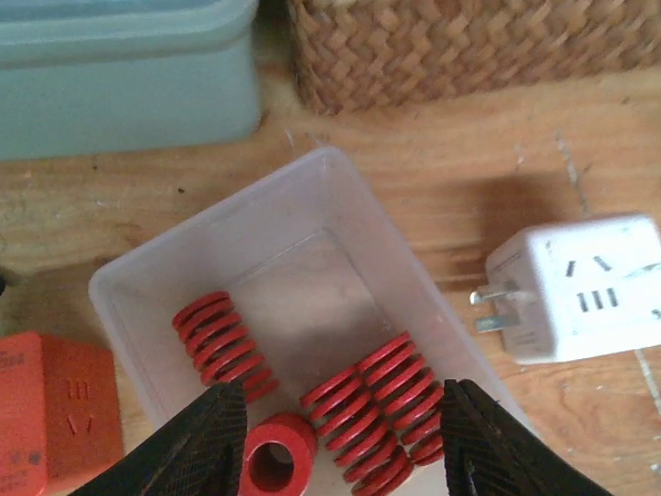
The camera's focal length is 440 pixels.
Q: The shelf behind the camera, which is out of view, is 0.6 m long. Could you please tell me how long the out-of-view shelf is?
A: The shelf is 0.6 m long.
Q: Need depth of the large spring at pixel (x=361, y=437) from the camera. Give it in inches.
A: 7.1 inches
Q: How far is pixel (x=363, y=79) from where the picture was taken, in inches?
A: 8.8 inches
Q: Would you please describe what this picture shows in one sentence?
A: A gripper's two dark fingers reach over a translucent plastic bin holding several red springs, with a white plug adapter, a red-orange box, a blue-green container and a woven basket around it.
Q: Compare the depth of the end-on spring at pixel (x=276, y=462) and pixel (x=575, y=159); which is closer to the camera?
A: The end-on spring at pixel (x=276, y=462)
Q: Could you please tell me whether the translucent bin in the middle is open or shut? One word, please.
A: Open
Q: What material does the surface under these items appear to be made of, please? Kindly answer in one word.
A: Wood
